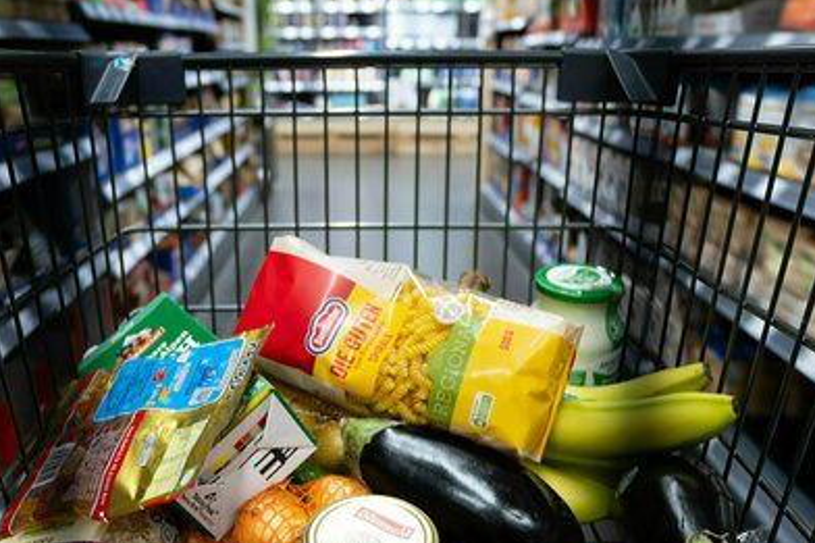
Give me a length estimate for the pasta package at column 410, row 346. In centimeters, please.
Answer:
24.0
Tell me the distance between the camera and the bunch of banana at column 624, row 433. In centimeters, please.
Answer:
62.2
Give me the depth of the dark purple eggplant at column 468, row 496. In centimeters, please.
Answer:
55.5
